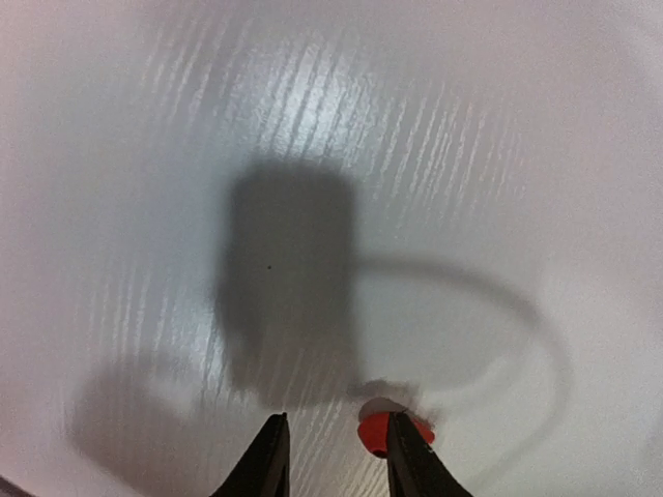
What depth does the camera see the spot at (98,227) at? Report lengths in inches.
3.8 inches.
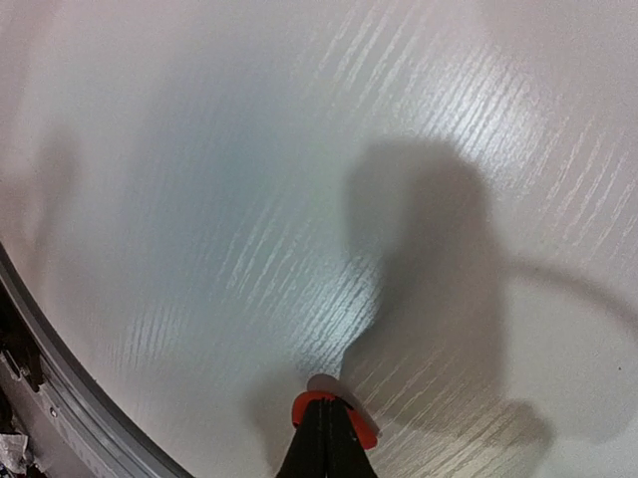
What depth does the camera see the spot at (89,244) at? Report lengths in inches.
5.6 inches.
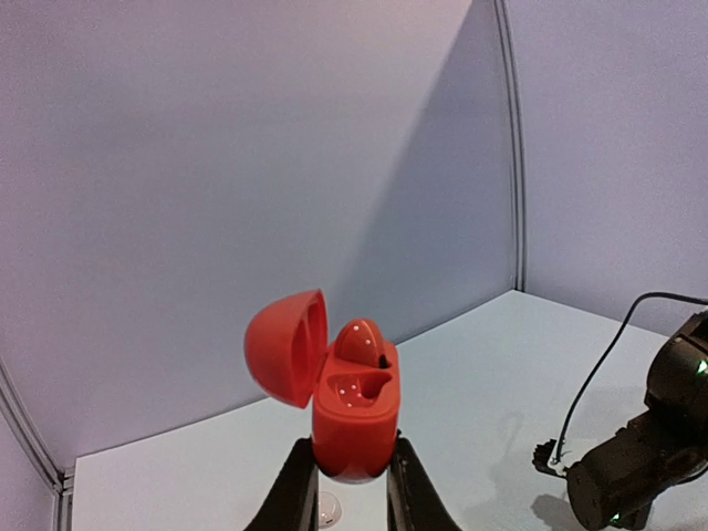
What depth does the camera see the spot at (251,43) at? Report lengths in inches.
20.7 inches.
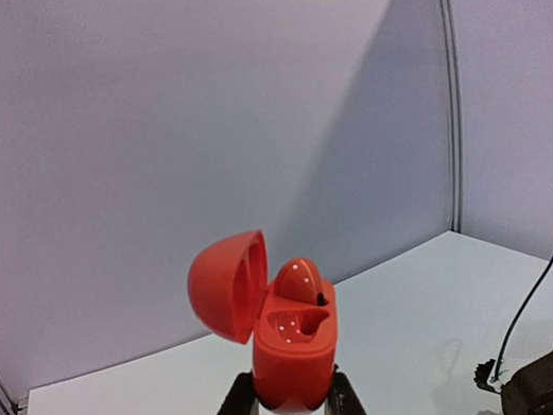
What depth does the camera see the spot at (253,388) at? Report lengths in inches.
3.4 inches.
